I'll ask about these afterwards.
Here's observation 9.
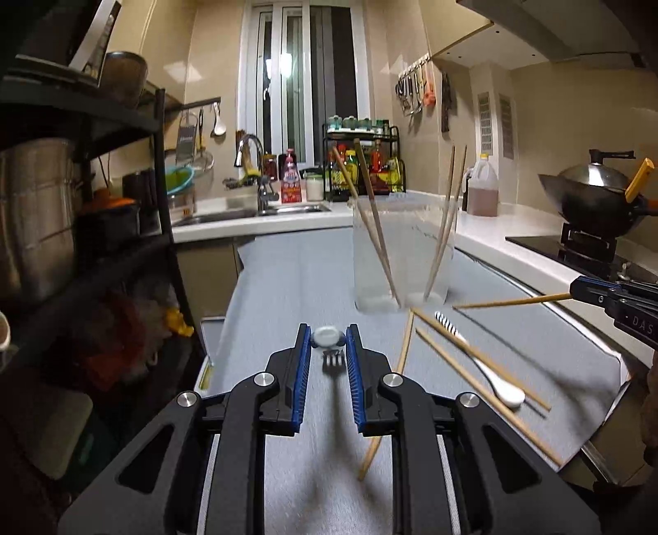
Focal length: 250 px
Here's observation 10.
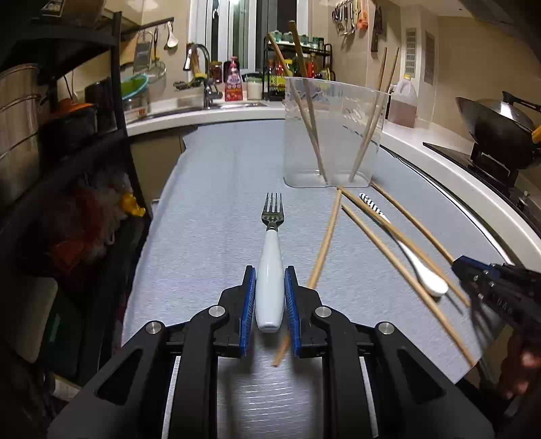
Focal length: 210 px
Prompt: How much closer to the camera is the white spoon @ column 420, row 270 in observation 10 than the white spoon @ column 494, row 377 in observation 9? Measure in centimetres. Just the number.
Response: 3.8

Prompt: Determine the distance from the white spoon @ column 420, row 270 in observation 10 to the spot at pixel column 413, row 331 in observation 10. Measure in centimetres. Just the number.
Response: 6.5

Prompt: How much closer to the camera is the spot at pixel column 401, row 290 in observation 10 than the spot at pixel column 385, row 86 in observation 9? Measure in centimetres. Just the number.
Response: 104.8

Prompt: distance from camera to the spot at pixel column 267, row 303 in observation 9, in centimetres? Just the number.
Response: 38.3

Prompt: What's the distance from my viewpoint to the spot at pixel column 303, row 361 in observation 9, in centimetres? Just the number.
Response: 9.2

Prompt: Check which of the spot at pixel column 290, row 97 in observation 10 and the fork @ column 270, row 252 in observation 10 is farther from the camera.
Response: spot at pixel column 290, row 97 in observation 10

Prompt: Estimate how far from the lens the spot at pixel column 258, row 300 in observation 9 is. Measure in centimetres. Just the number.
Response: 39.5

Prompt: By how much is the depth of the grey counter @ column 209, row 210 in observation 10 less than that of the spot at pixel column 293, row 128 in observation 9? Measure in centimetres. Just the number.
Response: 106.9

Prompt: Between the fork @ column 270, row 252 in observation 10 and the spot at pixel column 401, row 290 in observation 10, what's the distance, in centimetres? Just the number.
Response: 12.3

